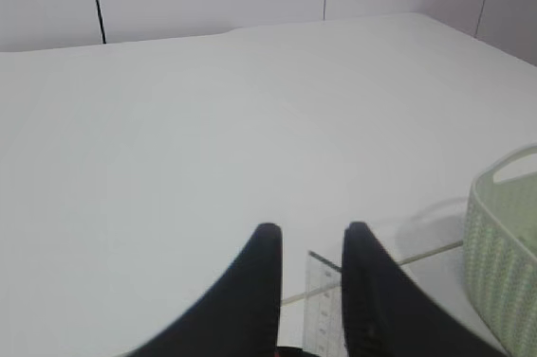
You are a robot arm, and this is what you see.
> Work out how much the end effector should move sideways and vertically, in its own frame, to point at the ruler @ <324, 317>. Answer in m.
Shift 0.005 m right and 0.055 m down.
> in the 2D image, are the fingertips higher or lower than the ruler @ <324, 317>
In the 2D image, the fingertips appear higher than the ruler @ <324, 317>.
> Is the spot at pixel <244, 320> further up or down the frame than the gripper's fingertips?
The spot at pixel <244, 320> is further down in the frame.
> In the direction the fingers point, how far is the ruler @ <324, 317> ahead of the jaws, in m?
Around 0.037 m forward.
